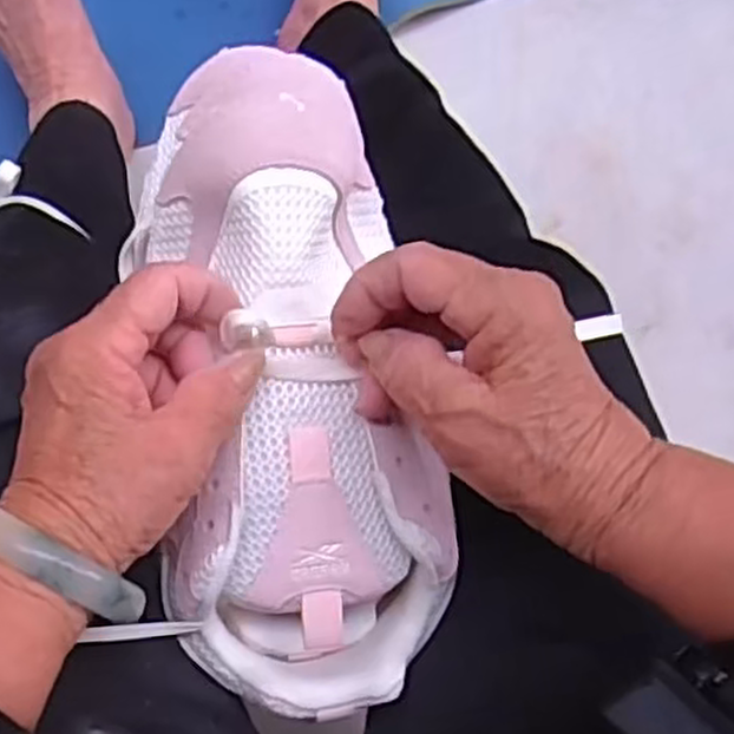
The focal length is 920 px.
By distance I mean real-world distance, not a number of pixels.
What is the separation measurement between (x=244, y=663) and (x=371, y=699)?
0.170 ft

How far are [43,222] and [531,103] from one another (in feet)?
1.415

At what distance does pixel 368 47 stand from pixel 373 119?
4.98 inches

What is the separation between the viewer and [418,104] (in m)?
0.608

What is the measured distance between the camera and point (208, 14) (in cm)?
74.7

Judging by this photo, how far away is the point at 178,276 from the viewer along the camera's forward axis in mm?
308

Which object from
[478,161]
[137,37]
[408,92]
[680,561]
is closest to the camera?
[680,561]

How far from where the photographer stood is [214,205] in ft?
1.144

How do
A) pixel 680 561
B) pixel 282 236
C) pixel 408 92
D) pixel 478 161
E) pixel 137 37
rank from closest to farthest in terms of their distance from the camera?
pixel 680 561
pixel 282 236
pixel 478 161
pixel 408 92
pixel 137 37

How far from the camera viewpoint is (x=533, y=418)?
287mm

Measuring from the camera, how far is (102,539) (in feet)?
0.885

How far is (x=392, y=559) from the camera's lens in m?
0.351

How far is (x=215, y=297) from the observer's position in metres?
0.325

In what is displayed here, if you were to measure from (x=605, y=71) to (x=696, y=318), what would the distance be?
21.0 cm

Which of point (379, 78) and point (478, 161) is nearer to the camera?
point (478, 161)

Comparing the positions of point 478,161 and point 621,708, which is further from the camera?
point 478,161

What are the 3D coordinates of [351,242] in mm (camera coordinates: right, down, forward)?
(-8, -50, 379)

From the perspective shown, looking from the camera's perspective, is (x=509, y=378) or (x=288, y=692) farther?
(x=288, y=692)

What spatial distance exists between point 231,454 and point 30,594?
0.097 meters

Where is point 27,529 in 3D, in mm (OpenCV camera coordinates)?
(-103, 49, 265)

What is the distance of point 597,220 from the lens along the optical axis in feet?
2.542

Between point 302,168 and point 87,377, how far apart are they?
4.69 inches

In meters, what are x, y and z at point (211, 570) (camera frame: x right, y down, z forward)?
(-0.057, 0.074, 0.325)
